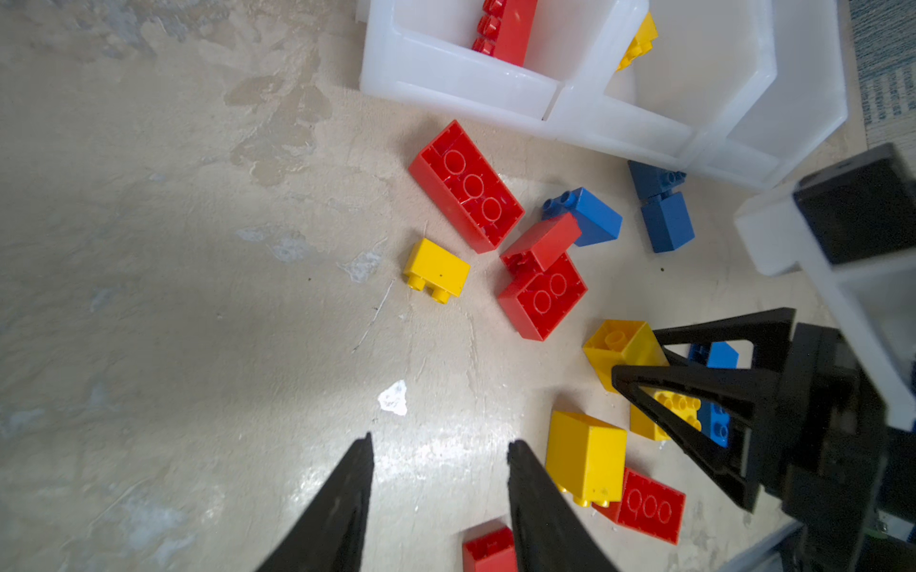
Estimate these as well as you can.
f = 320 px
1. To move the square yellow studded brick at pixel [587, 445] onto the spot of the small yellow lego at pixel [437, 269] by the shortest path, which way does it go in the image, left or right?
left
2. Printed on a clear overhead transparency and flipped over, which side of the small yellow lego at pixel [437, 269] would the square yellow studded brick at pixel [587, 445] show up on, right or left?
left
